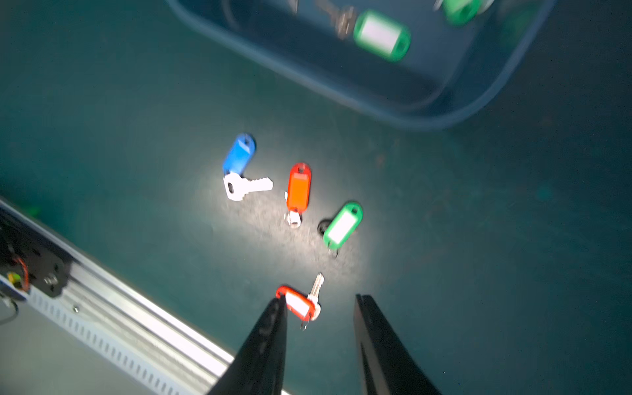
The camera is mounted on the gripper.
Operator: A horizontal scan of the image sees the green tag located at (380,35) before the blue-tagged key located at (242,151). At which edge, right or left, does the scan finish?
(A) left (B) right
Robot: A
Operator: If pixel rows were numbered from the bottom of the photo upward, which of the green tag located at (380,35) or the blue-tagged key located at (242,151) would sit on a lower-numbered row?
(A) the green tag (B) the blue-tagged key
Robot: B
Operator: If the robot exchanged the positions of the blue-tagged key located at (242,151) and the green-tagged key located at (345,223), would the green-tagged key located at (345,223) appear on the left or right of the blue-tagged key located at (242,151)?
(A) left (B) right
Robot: A
